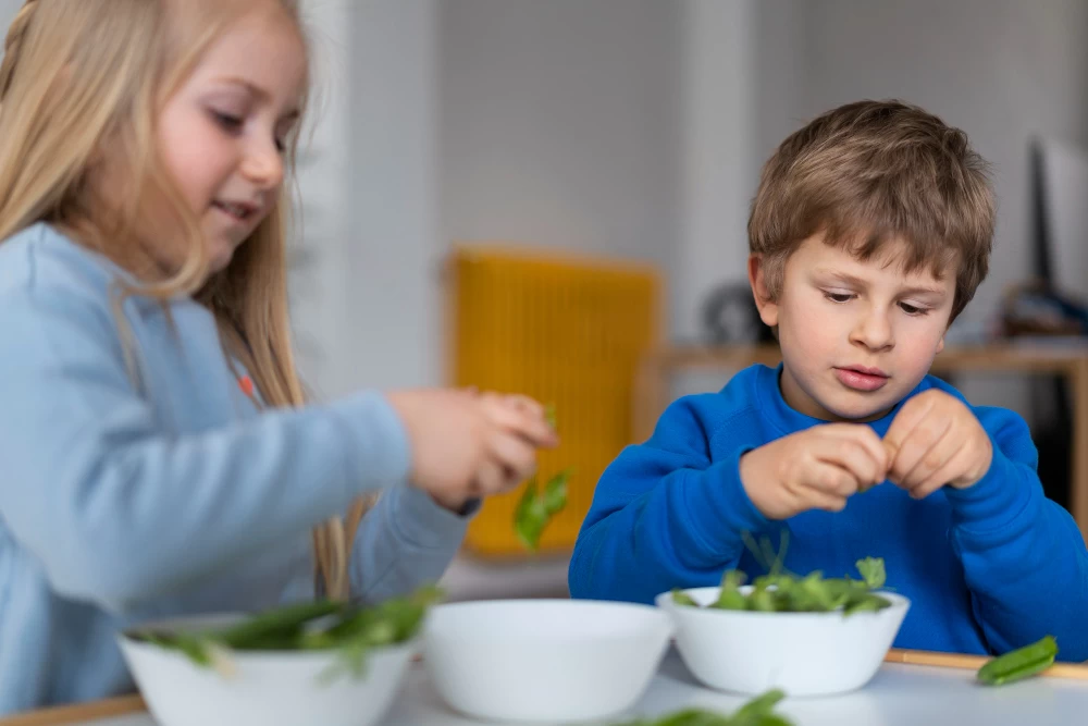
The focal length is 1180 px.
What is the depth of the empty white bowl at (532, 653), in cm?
57.9
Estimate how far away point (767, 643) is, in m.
0.650
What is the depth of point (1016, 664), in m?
0.708
